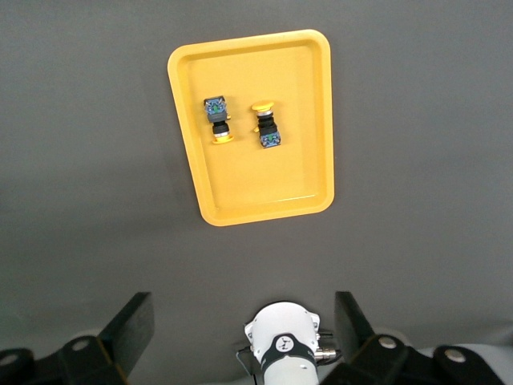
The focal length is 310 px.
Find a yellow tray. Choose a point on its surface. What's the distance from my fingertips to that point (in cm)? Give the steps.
Where the fingertips would meet: pixel (238, 306), depth ≈ 16.4 cm
Yellow tray: pixel (264, 196), depth ≈ 63.3 cm
Forward = object depth - fingertip depth = 63.3 - 16.4 = 46.9 cm
Right of the fingertips ≈ 2.2 cm
Down from the fingertips ≈ -5.3 cm
Total distance = sqrt(forward^2 + right^2 + down^2) = sqrt(46.9^2 + 2.2^2 + (-5.3)^2) = 47.2 cm
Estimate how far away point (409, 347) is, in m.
0.10
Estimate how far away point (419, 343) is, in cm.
85.7
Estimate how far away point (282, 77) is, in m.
0.54
